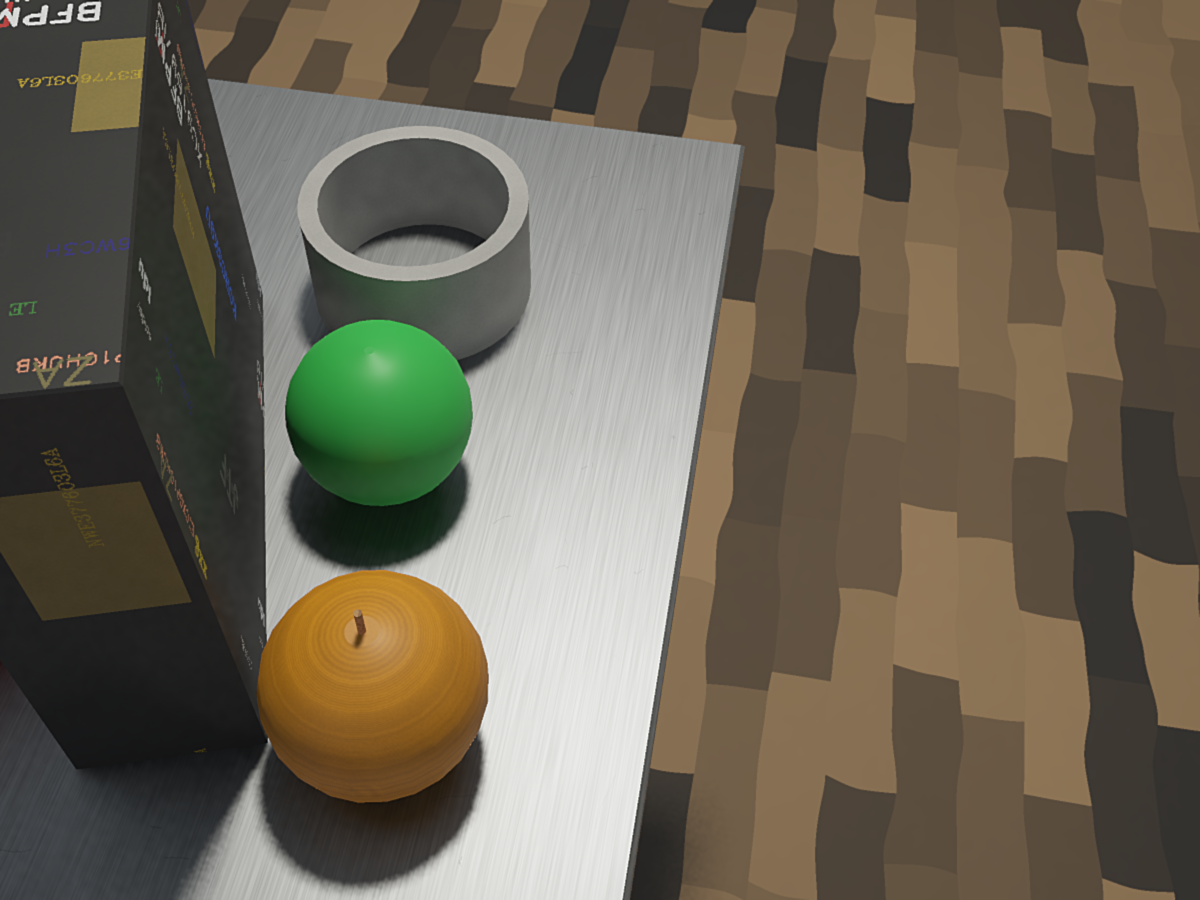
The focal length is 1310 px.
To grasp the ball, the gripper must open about 6.4 cm.
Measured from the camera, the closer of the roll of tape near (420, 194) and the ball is the ball.
